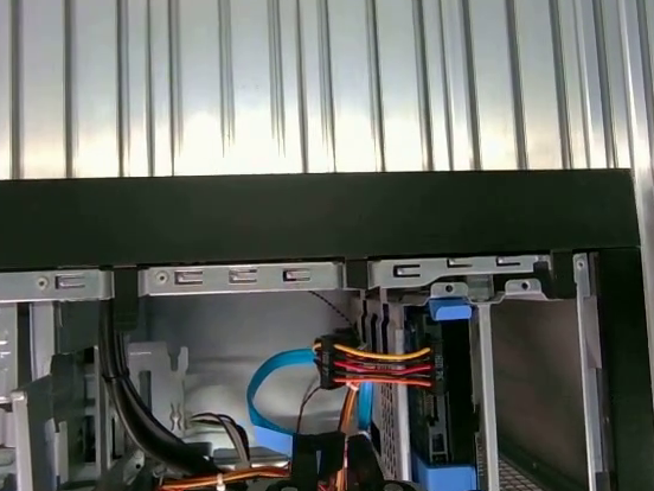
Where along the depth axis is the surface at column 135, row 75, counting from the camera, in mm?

365

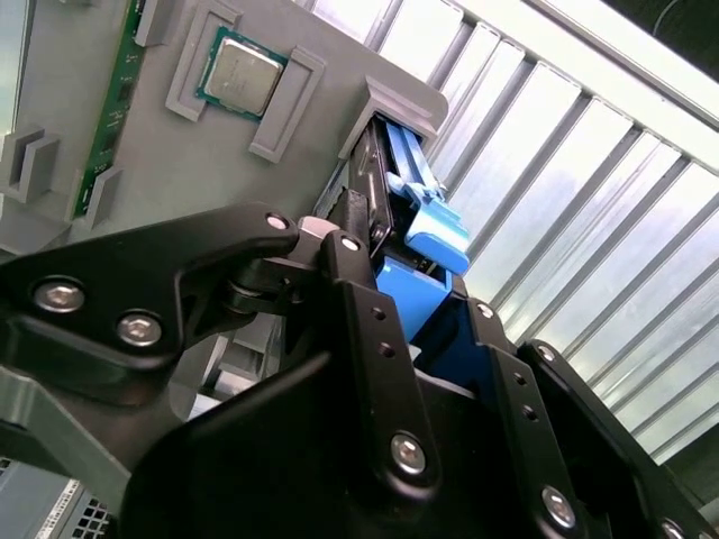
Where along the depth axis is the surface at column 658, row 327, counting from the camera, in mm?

335

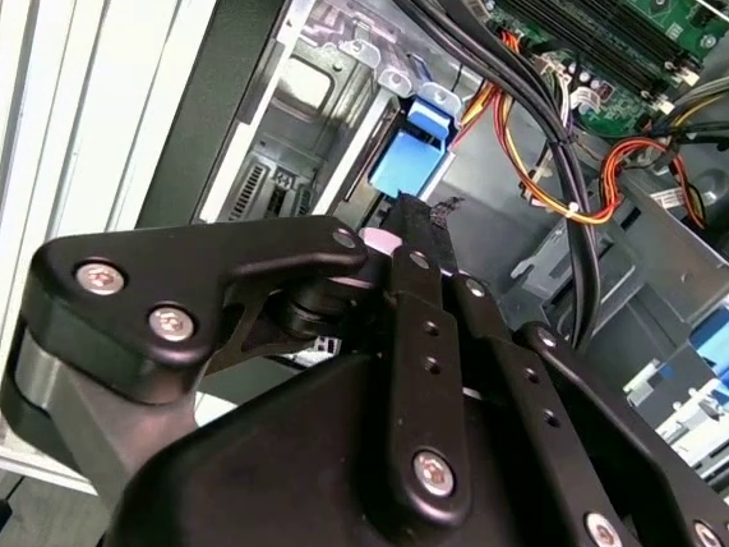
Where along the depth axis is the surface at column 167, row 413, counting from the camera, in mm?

71

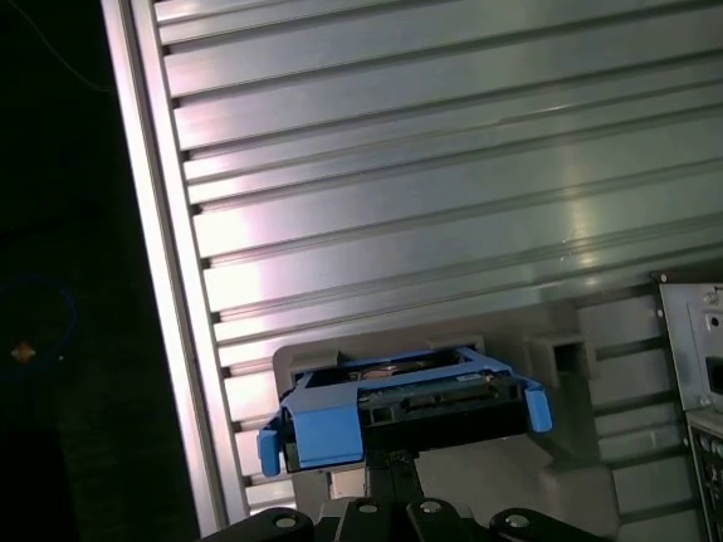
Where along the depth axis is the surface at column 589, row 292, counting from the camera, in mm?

359

